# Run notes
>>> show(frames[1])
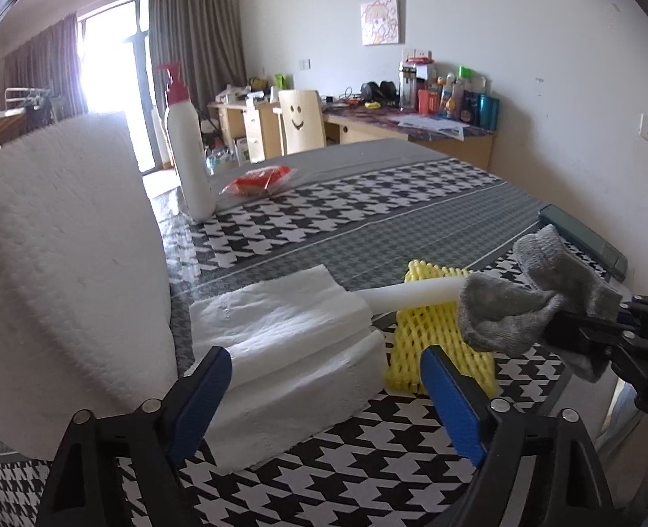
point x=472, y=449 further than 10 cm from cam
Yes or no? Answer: No.
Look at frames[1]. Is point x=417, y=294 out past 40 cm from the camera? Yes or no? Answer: No.
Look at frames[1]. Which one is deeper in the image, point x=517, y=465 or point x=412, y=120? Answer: point x=412, y=120
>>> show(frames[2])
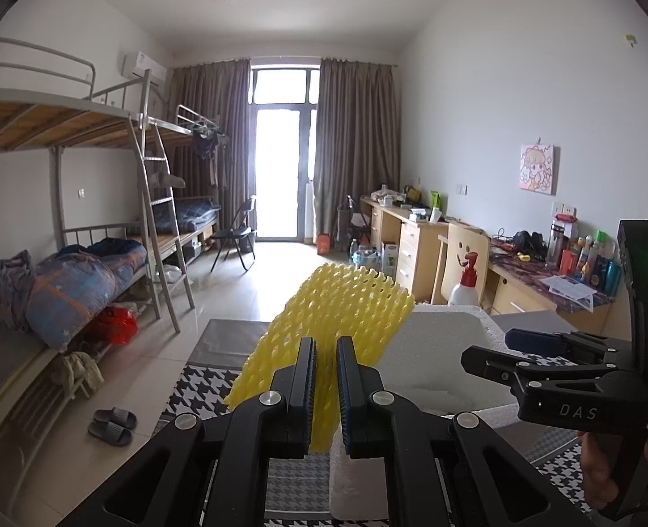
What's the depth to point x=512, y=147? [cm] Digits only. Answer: 142.7
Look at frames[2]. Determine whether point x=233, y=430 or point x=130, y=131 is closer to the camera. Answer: point x=233, y=430
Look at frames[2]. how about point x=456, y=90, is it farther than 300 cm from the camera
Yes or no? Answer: No.
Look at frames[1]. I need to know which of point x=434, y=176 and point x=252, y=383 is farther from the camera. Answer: point x=434, y=176
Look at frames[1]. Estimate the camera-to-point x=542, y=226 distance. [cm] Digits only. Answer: 28.8
